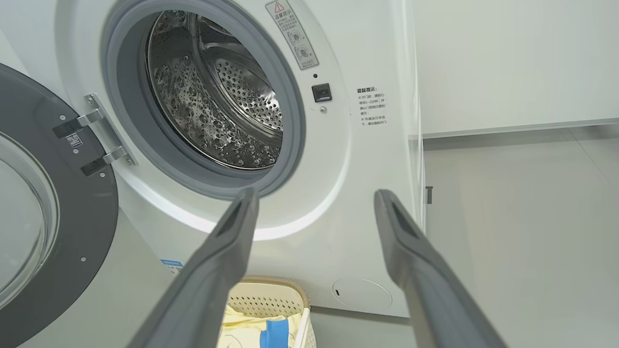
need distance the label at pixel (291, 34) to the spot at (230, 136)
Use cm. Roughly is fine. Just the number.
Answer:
46
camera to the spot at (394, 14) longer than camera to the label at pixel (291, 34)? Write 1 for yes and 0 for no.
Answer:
0
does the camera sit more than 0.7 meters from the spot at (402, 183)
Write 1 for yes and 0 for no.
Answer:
0
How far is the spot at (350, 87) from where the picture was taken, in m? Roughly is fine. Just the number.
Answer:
0.31
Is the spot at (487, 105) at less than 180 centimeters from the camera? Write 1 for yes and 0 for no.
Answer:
1
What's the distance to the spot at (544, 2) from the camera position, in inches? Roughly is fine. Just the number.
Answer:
27
